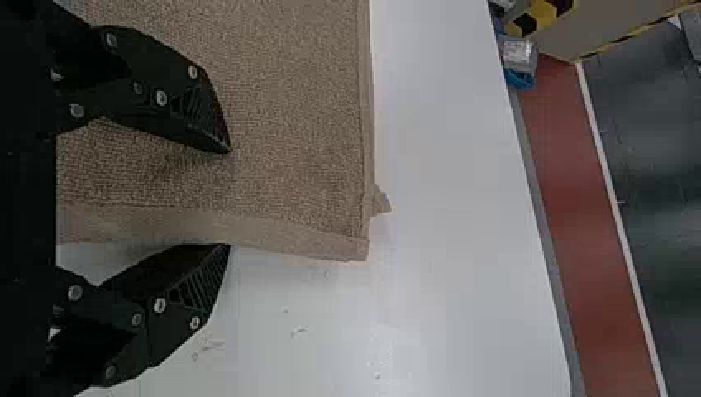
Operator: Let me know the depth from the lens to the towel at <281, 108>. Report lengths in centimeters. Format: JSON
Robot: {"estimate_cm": 21.5}
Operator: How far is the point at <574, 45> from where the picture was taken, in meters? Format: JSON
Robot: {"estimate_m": 2.229}
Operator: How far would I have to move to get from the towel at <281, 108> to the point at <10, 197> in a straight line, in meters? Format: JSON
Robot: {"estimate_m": 0.140}
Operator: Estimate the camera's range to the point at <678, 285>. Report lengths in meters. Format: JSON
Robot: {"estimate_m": 2.730}
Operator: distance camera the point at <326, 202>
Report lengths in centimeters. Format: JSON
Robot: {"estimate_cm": 21.9}
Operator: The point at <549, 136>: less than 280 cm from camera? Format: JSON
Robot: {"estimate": true}
